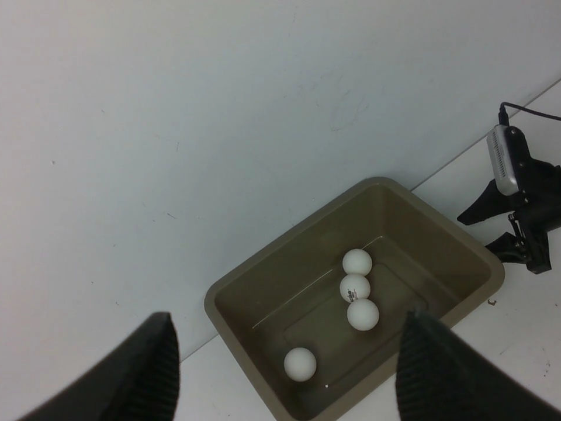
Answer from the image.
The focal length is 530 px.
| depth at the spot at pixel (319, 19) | 21 inches |
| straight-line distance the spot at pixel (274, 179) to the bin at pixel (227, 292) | 6 inches |
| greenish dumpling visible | no |
